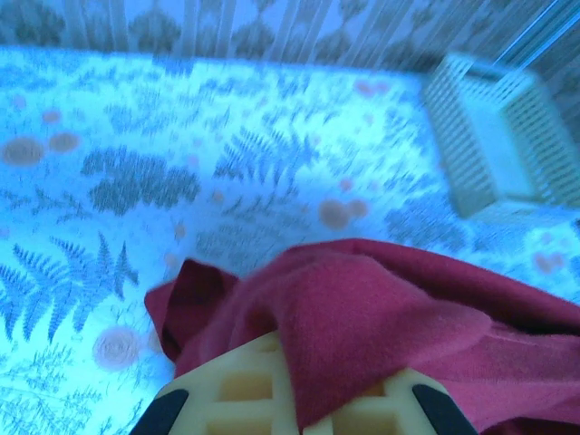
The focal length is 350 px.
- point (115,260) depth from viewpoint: 36.1 centimeters
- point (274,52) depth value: 57.2 centimeters
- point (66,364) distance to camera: 31.0 centimeters
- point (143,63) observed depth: 48.2 centimeters
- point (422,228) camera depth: 51.1 centimeters
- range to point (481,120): 67.8 centimeters
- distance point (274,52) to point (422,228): 36.5 centimeters
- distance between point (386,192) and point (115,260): 36.7 centimeters
